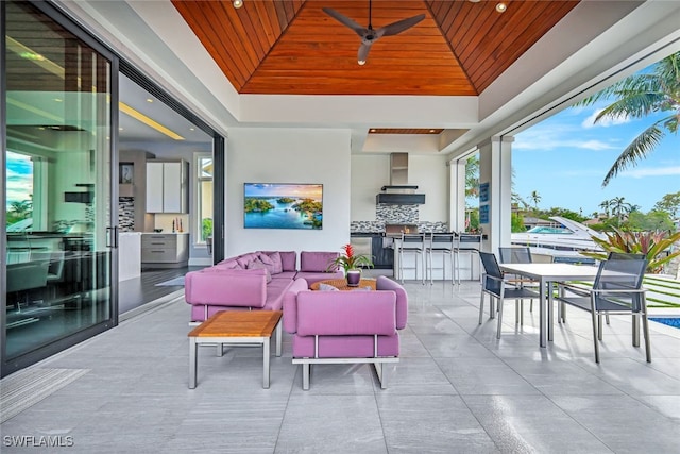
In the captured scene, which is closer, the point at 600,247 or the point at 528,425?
the point at 528,425

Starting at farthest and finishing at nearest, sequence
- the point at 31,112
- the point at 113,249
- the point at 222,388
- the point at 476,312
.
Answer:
the point at 476,312
the point at 113,249
the point at 31,112
the point at 222,388

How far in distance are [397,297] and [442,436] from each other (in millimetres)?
981

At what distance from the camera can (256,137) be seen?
24.7 feet

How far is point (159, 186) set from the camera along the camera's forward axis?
970 centimetres

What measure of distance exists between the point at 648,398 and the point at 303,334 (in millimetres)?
2318

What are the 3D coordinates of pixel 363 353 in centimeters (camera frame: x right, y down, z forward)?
(17, 89, 264)

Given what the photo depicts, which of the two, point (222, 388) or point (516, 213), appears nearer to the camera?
point (222, 388)

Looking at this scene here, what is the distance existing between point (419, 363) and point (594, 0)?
3.96 metres

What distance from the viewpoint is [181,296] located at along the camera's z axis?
19.3ft

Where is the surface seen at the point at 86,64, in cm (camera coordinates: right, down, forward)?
(-242, -155, 360)

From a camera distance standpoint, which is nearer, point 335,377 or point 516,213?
point 335,377

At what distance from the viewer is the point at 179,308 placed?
504 cm

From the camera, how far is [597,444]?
1.92 m

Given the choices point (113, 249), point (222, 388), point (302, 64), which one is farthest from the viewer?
point (302, 64)

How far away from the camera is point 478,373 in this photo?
2.89 meters

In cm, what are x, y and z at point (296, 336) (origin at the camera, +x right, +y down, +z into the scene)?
(-30, 76, 262)

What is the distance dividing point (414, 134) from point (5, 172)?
344 inches

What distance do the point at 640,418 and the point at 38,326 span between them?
14.4ft

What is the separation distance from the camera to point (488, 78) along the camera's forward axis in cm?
627

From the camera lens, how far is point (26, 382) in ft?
8.61

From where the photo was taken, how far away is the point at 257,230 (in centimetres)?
755

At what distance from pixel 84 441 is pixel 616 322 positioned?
5.30 metres
